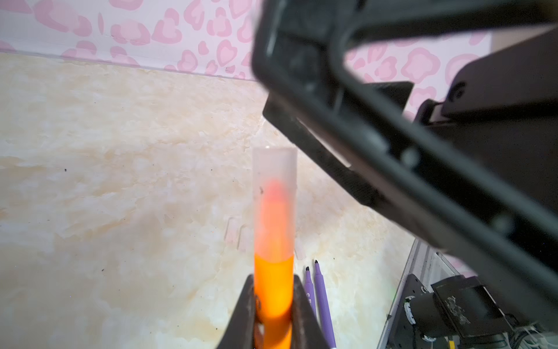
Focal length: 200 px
Q1. what is distance of pixel (x=75, y=206) to the camera
Reply in plain English.
A1. That's 24.6 cm.

Q2. From the camera, how far is pixel (x=120, y=133)? Reply in plain English.
A2. Maybe 33.6 cm.

Q3. Which is farther from the spot the photo was taken from, pixel (x=207, y=174) or pixel (x=491, y=112)? Reply in plain English.
A3. I'd go with pixel (x=207, y=174).

Q4. Compute the depth of pixel (x=457, y=312) in camera coordinates. Reply in plain English.
A4. Estimated at 30.2 cm.

Q5. how about pixel (x=139, y=91), is it farther than 69 cm from the camera
A5. Nope

Q6. Tell me the distance from the viewpoint to pixel (x=292, y=221). Reply in plain English.
A6. I'd estimate 6.8 cm.

